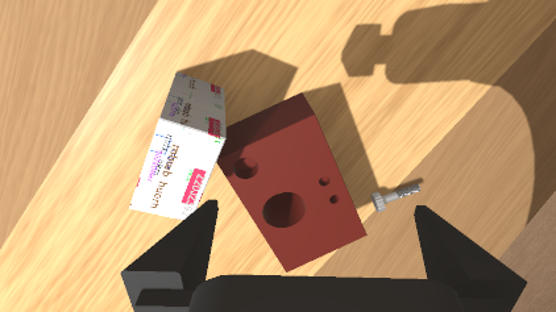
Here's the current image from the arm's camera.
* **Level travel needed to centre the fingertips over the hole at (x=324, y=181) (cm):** 7.1
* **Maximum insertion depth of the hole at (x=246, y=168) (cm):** 1.2
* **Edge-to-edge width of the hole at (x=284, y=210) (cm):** 3.5
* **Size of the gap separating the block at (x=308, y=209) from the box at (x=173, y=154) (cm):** 0.7
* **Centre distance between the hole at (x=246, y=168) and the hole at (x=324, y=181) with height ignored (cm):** 6.3
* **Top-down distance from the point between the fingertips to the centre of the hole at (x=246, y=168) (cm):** 5.1
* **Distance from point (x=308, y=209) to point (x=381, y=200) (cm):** 8.7
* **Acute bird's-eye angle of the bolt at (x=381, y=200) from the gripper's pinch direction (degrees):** 17
